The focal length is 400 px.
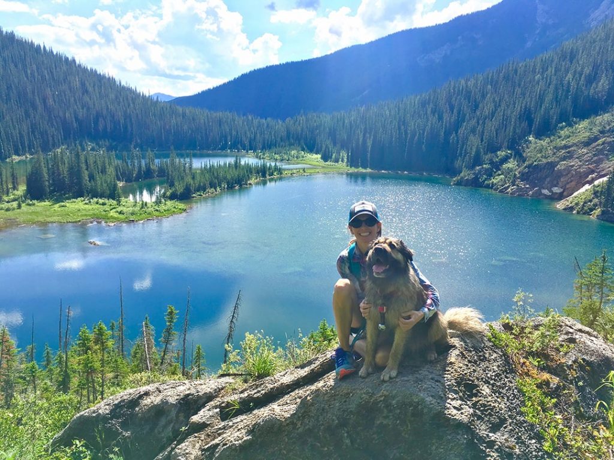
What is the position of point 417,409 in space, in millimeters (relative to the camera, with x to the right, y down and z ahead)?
(1347, 2186, 4848)

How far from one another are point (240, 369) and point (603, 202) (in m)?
83.8

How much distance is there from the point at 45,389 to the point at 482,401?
32.4 meters

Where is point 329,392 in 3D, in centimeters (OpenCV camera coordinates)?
(32, 234, 573)

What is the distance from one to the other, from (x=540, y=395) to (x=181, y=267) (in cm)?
4755

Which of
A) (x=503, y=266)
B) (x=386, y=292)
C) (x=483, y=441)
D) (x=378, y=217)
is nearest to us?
(x=483, y=441)

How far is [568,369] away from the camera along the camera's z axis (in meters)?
5.59

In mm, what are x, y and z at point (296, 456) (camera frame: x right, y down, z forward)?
(-147, 3183, 5586)

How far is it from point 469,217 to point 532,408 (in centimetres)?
6975

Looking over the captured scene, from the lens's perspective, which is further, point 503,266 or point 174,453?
point 503,266

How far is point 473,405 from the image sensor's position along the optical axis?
482 centimetres

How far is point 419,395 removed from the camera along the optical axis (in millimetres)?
4902

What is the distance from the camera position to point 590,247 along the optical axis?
171 feet

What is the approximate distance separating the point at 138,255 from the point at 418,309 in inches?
2134

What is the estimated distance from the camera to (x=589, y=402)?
209 inches

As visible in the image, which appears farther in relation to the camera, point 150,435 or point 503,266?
point 503,266

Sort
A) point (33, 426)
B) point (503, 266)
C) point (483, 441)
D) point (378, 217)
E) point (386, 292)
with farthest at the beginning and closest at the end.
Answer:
point (503, 266) > point (33, 426) > point (378, 217) > point (386, 292) > point (483, 441)

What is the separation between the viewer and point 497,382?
520 cm

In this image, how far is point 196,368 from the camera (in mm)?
25719

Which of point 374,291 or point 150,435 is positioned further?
point 150,435

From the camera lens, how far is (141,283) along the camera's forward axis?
44.7m

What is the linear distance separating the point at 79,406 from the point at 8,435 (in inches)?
476

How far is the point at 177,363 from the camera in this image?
1245 inches
